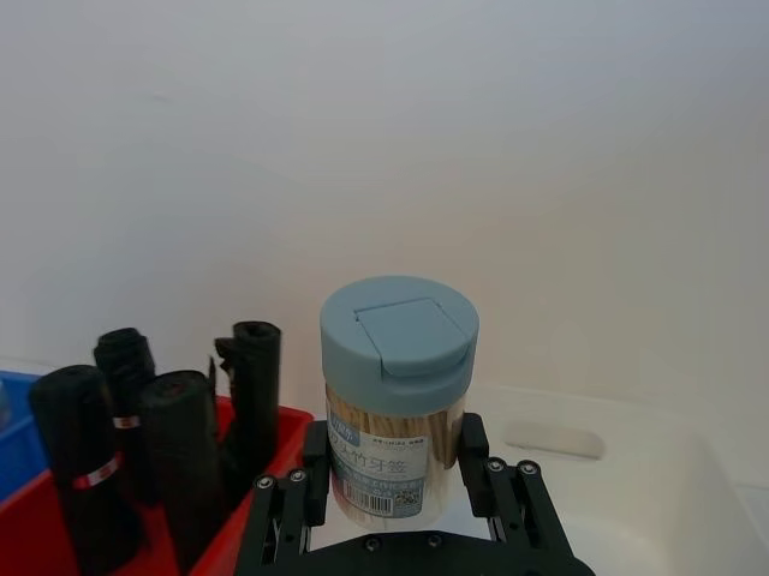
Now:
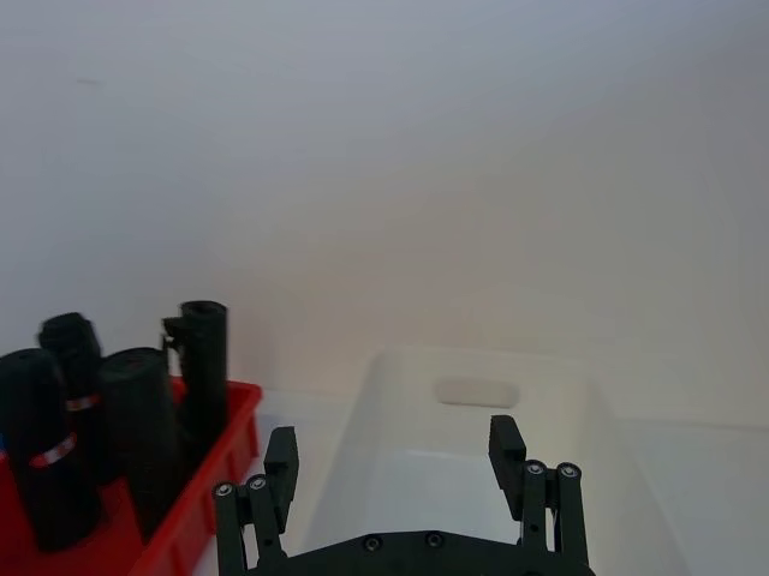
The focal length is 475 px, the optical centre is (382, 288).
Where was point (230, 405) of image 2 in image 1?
[279, 433]
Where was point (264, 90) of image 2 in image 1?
[329, 103]
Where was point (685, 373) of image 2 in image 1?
out of view
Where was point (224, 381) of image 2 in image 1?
[274, 407]
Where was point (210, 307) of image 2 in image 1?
[264, 329]
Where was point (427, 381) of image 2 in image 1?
[494, 421]
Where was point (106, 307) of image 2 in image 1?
[167, 322]
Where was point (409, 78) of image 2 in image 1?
[484, 86]
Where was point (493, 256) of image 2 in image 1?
[574, 283]
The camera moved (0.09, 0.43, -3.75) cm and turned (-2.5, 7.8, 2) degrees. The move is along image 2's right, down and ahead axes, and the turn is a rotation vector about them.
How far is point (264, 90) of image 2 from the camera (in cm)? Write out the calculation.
In image 1: (329, 103)
Lens distortion: small
Without the rotation = (329, 103) rotated by (2.5, -7.8, -2) degrees = (253, 77)
Parallax in y = 77 - 90 = -13 px
Pixels from centre = 77 - 288 = -211 px
Depth = (focal length * move down - pixels from centre * move ahead) / parallax = (475 * 0.43 - (-211) * (-3.75)) / (-13) = (204.25 - 791.25) / (-13) = -587 / (-13) = 45.2 cm
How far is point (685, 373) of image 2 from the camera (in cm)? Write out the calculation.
In image 1: out of view, so can't triangulate
Estimated depth ≈ 49.5 cm
